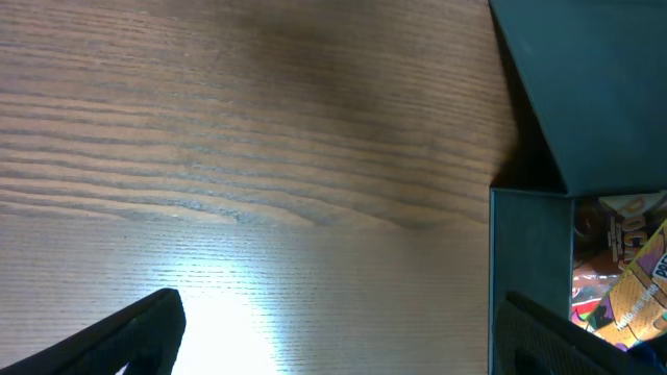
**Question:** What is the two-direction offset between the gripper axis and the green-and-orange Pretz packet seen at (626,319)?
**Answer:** 198 millimetres right and 108 millimetres down

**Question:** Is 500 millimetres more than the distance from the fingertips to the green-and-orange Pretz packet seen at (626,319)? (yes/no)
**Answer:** yes

